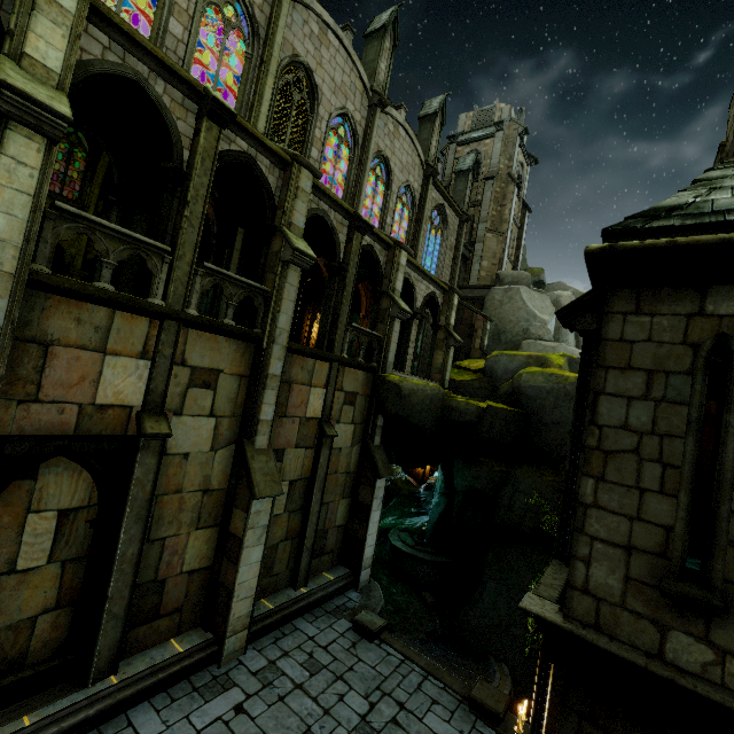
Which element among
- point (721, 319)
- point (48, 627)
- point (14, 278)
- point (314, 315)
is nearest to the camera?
point (721, 319)

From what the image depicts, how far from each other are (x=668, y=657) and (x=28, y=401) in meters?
9.94

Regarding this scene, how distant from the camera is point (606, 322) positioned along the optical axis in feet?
14.1

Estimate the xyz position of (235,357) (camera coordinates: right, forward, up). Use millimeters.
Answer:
(-3626, 10133, 269)

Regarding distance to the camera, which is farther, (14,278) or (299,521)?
(299,521)

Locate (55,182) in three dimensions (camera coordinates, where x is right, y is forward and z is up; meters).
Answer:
(-19.08, 22.48, 11.28)

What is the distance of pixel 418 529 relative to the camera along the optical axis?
2128 centimetres

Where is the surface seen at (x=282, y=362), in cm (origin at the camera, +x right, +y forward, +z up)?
(-249, 1084, 12)

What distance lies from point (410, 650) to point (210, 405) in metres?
9.65

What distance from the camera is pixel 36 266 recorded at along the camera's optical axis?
655cm

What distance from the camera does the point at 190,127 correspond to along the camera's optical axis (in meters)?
8.93

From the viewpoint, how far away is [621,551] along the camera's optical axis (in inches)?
153

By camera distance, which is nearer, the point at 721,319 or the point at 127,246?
the point at 721,319

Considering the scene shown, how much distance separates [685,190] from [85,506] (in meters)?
11.5

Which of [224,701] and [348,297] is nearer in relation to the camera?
[224,701]

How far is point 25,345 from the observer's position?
21.8ft

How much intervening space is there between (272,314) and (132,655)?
9.03 meters

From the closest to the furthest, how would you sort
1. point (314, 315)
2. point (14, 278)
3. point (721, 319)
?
point (721, 319), point (14, 278), point (314, 315)

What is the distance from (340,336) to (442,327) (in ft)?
29.1

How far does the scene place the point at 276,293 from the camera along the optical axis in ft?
34.8

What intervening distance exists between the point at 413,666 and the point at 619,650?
931 centimetres

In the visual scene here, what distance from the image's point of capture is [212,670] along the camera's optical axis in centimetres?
941

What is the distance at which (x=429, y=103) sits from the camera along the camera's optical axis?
935 inches
